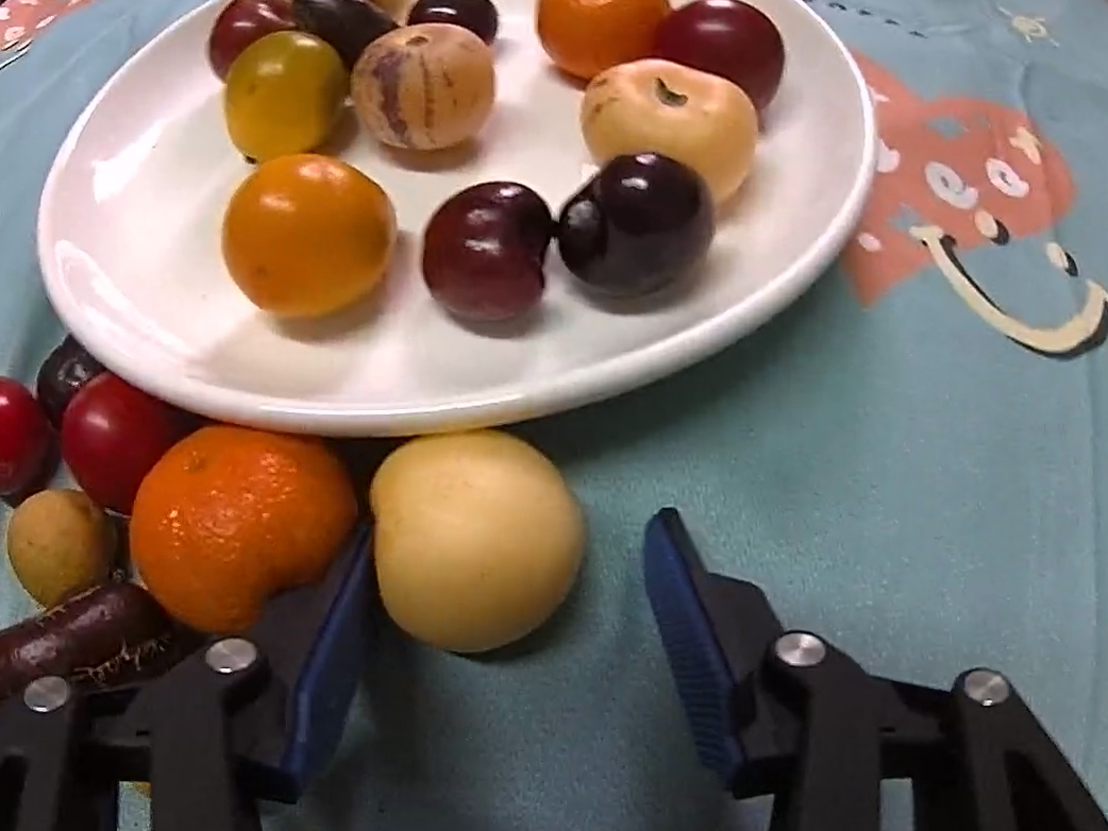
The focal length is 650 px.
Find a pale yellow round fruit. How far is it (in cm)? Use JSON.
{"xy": [481, 523], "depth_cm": 9.9}
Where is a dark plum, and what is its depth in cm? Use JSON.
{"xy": [640, 221], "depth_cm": 12.8}
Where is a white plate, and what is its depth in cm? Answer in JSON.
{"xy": [144, 177], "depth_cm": 19.2}
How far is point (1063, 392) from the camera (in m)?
0.131
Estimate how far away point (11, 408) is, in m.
0.128
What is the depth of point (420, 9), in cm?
20.6
